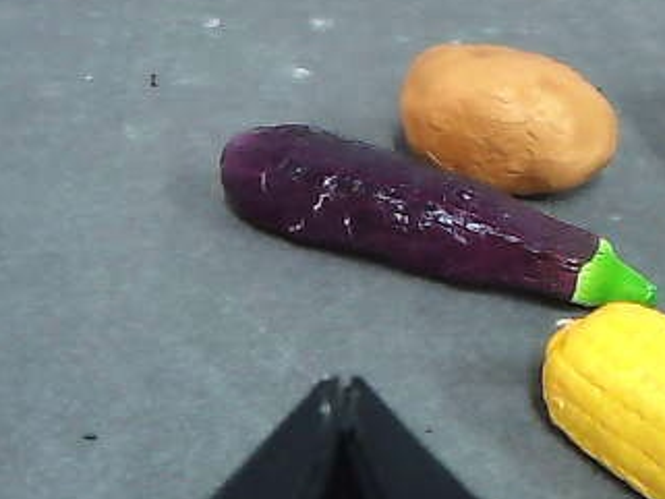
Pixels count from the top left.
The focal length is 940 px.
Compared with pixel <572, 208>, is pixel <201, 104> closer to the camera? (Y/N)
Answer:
N.
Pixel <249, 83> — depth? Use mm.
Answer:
483 mm.
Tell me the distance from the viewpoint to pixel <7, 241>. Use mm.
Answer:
356 mm.
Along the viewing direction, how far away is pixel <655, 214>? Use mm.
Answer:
399 mm.
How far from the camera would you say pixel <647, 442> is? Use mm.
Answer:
253 mm.
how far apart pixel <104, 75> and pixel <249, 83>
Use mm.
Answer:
74 mm.
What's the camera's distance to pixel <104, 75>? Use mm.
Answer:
480 mm.
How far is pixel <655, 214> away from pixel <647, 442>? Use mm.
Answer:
169 mm.
